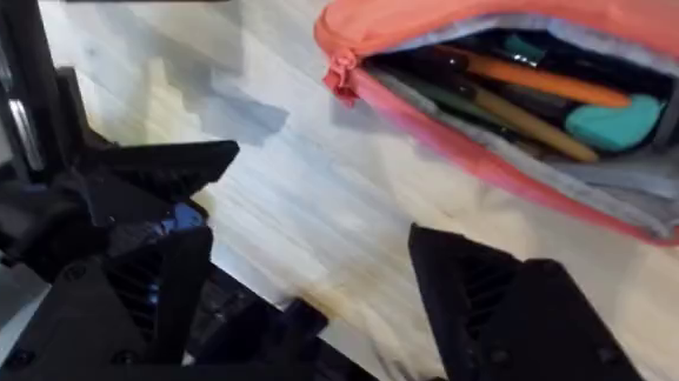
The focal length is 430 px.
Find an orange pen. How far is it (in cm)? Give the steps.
Location: (538, 80)
Opposite edges: (467, 62), (630, 103)
Size in the image = sqrt((630 - 467)^2 + (103 - 62)^2) = 168 px
Actual size ≈ 8.5 cm
Depth = focal length * actual size / size in the image = 430 * 8.5 / 168 = 21.8 cm
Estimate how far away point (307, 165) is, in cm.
37.7
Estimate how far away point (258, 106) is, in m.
0.36
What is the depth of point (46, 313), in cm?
12.3
